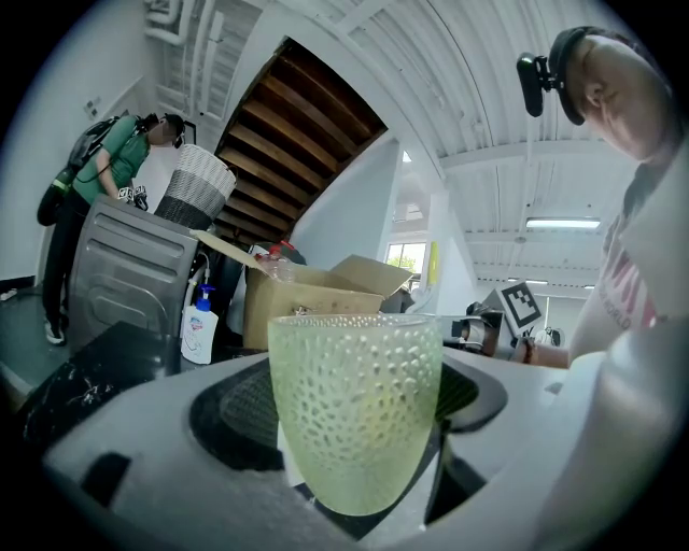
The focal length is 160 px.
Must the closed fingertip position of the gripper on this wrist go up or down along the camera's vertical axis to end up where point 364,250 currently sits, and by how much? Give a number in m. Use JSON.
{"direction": "up", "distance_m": 0.217}

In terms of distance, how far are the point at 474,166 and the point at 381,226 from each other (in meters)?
1.437

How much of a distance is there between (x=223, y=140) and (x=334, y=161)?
1.180 metres

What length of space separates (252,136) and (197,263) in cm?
151.7

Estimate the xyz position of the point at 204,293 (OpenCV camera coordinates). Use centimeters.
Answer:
(-30.2, 4.7, 27.1)

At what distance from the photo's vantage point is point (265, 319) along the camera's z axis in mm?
476

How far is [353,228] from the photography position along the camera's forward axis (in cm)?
142.6

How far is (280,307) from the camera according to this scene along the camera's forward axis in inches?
19.07

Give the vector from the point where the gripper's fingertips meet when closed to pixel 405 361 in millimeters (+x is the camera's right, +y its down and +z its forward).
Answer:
(12, -21, -58)

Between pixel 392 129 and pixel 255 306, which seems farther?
pixel 392 129

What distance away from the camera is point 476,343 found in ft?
0.509

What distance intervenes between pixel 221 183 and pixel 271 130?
1033 mm

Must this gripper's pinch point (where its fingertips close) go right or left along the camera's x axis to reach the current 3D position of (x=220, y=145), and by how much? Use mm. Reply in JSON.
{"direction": "left", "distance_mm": 1254}

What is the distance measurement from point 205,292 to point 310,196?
6.289ft

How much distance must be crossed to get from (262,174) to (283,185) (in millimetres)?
273

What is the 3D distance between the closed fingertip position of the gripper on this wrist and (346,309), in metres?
0.538

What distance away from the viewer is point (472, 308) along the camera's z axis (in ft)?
0.703

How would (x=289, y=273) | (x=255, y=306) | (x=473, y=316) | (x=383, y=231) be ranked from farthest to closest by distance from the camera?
(x=383, y=231), (x=289, y=273), (x=255, y=306), (x=473, y=316)

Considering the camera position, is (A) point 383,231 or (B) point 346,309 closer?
(B) point 346,309

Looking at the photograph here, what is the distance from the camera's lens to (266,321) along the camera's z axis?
47.3cm

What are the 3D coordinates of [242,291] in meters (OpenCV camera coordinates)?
(-0.891, 0.169, 1.217)

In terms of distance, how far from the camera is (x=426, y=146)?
132.6 cm

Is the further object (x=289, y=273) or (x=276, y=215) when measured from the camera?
(x=276, y=215)

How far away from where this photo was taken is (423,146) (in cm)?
130.6

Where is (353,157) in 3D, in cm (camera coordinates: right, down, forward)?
(4.8, -122.5, 154.6)

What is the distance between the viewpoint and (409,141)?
1.306 meters

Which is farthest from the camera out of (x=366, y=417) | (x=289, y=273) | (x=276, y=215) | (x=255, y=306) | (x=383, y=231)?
(x=276, y=215)
